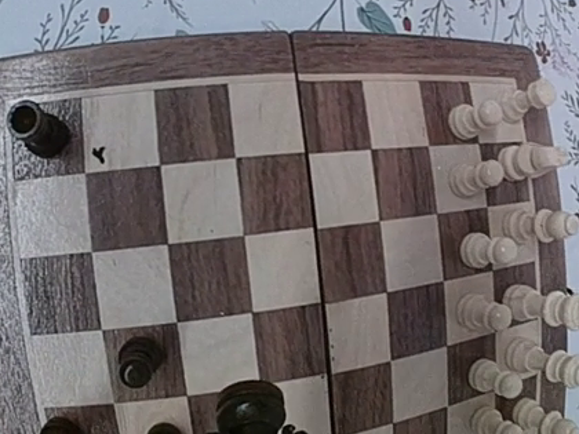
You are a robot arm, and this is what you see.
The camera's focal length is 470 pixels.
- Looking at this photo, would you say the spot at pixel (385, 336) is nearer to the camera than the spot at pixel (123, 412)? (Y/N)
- N.
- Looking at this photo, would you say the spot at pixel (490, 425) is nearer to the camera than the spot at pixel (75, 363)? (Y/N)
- N.
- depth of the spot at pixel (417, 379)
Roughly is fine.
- The spot at pixel (417, 379) has a depth from the camera of 200 millimetres.
